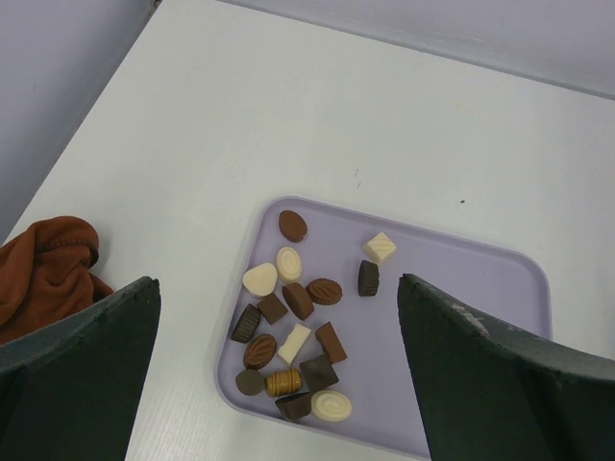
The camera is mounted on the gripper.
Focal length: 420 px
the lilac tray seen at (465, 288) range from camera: 436mm
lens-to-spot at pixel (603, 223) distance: 501mm
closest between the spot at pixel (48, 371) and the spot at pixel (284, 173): the spot at pixel (48, 371)
